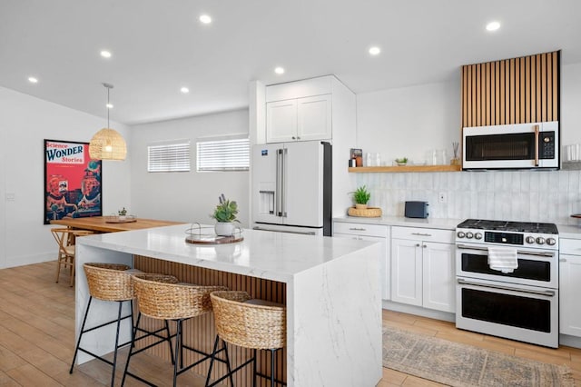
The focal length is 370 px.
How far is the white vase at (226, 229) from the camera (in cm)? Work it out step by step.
Edges: (214, 229), (235, 229)
Real span ~ 15.0 cm
Apparent span = 235 - 214 = 21 px
Depth = focal length * real span / apparent span = 370 * 15.0 / 21 = 264.3 cm
